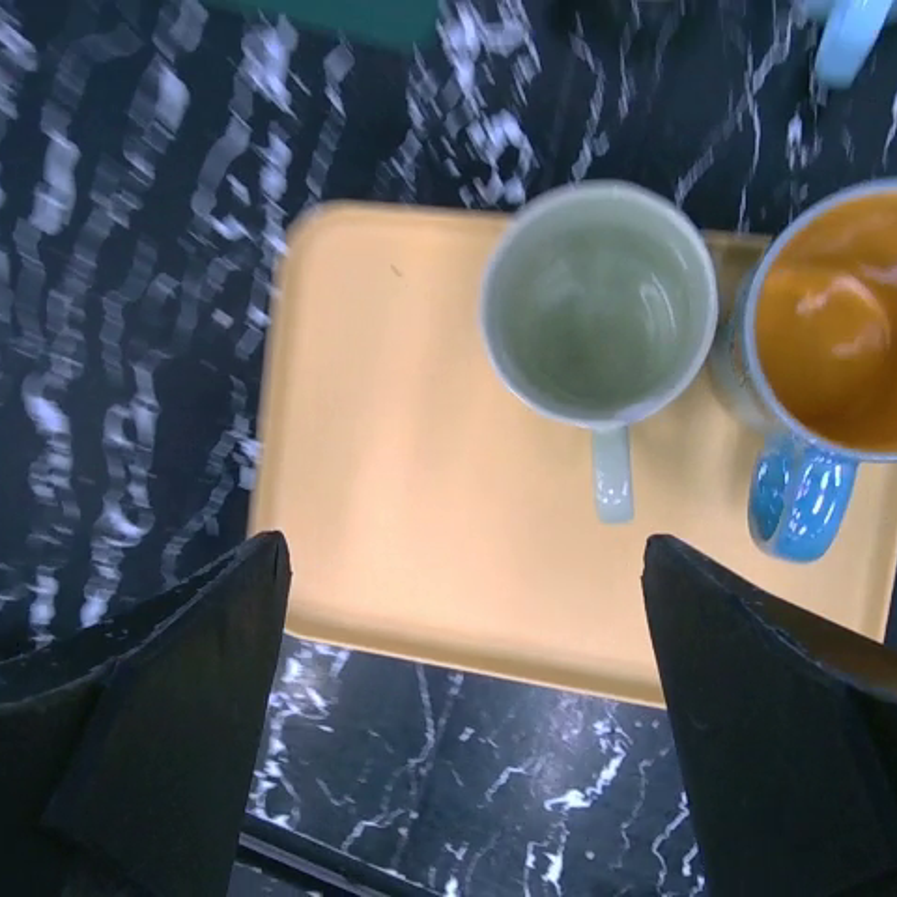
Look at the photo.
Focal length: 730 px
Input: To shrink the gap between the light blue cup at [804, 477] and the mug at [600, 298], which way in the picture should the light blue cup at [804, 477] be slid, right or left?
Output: left
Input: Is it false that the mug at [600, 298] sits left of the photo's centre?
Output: yes
